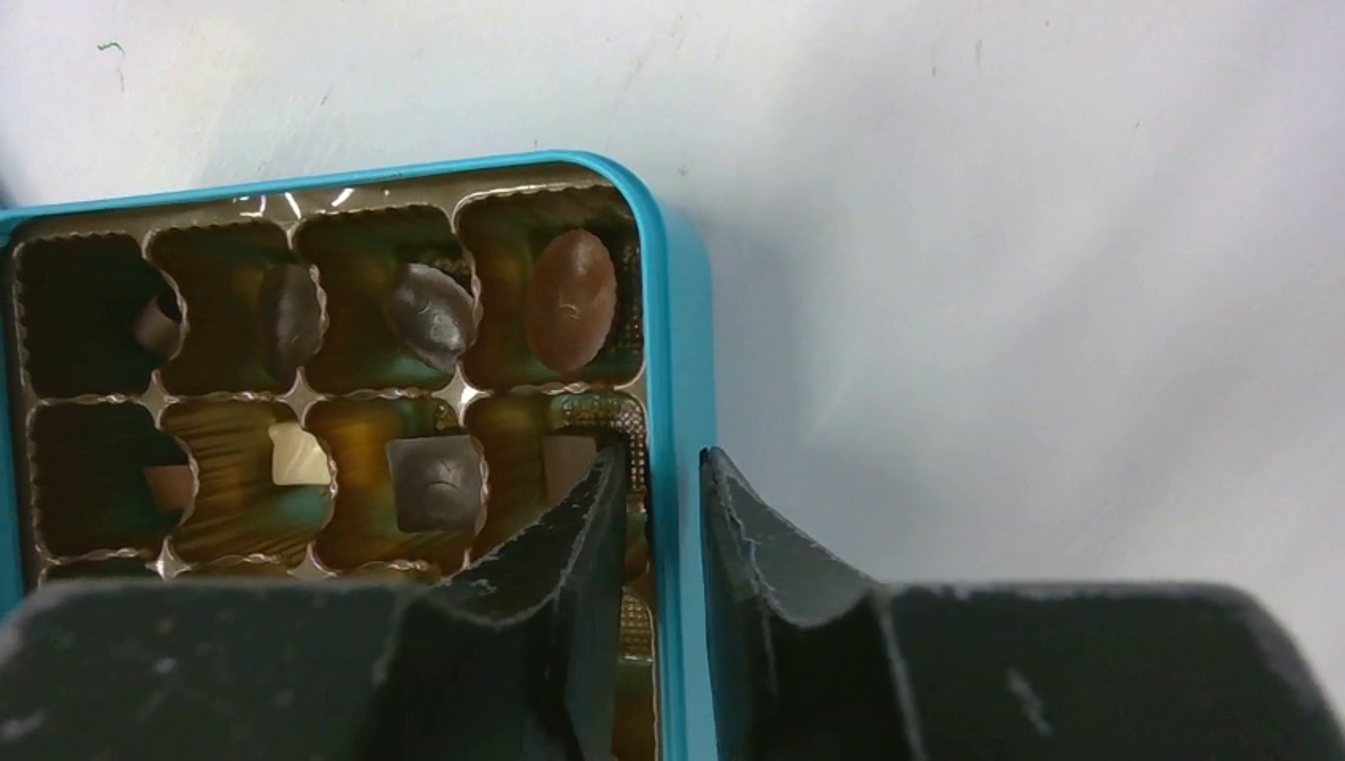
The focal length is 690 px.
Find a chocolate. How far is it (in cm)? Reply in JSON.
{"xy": [571, 289], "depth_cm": 16.6}
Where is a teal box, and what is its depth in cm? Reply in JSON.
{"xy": [670, 368], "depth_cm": 13.9}
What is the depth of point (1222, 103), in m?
0.16
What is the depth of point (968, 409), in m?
0.18
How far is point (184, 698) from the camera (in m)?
0.03
